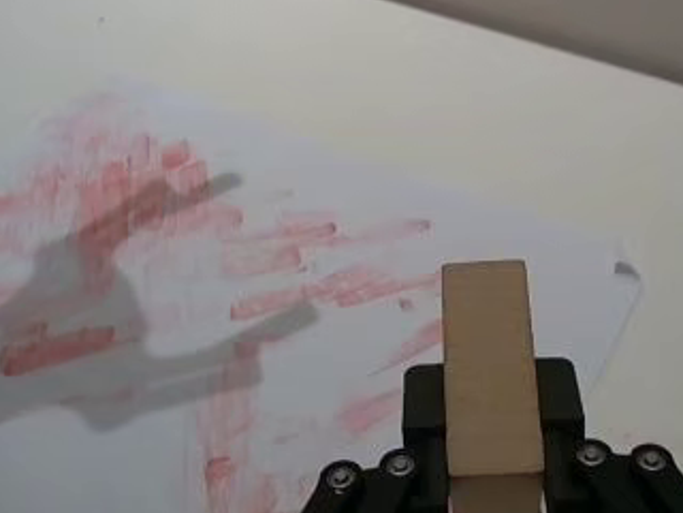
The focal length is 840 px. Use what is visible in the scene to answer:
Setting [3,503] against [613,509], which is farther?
[3,503]

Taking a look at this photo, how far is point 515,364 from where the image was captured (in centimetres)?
16.3

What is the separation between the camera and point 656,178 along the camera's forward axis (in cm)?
34.2

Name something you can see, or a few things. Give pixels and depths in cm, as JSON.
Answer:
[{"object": "stamp", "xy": [491, 375], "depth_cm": 16.3}]

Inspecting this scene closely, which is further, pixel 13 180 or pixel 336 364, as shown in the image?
pixel 13 180

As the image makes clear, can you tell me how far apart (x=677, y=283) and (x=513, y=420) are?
17.7 centimetres

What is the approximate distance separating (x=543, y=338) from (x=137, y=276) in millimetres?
170

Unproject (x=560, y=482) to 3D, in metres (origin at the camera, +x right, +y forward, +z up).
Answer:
(0.039, 0.149, -0.040)

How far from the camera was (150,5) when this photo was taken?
19.50 inches

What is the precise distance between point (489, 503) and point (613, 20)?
0.300 meters

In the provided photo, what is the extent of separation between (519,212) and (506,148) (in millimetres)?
40

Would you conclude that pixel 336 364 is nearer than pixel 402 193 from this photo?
Yes

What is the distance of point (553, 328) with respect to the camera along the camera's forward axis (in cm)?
30.6

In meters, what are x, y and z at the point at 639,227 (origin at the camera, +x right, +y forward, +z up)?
(0.119, 0.326, 0.011)

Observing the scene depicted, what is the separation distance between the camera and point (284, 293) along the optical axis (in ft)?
1.128

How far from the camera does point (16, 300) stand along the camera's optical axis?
0.373 meters

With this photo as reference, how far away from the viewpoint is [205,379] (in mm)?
329

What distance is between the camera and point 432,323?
0.319 metres
